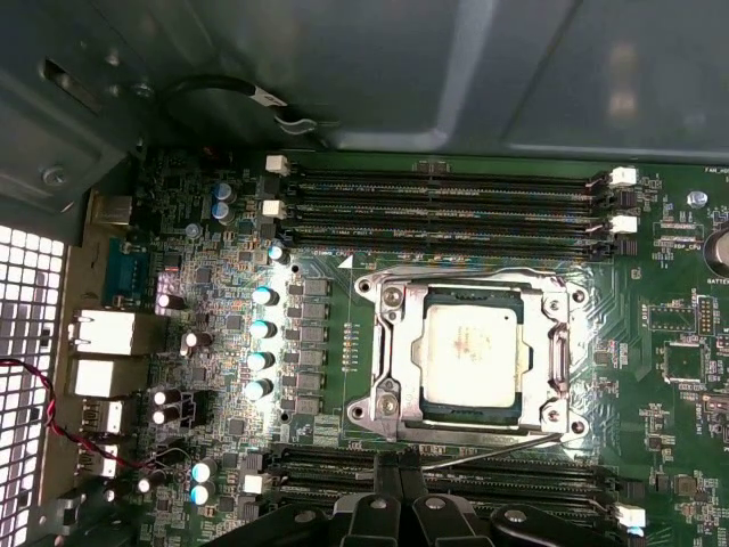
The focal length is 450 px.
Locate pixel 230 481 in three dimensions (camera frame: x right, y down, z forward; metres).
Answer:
(-0.058, 0.088, 0.196)

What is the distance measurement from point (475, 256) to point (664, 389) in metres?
0.098

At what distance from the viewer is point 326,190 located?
20.6 centimetres

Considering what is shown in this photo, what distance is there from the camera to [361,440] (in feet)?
0.643

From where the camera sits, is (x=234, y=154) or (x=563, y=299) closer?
(x=563, y=299)

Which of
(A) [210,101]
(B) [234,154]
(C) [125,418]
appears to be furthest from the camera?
(B) [234,154]

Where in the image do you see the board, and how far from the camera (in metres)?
(229, 285), 0.207 metres

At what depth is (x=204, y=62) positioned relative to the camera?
152 mm

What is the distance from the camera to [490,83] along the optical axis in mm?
153

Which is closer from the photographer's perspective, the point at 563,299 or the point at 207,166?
the point at 563,299

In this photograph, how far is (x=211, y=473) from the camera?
7.53 inches

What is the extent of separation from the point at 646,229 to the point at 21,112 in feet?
0.772

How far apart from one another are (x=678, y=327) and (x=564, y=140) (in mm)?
95

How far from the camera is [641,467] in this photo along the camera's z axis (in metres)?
0.188

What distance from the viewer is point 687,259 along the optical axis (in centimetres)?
19.7

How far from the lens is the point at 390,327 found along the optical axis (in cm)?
19.5

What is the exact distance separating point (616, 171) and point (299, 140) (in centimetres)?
13.8

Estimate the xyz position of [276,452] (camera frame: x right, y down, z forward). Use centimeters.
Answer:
(-3.6, 7.1, 18.6)
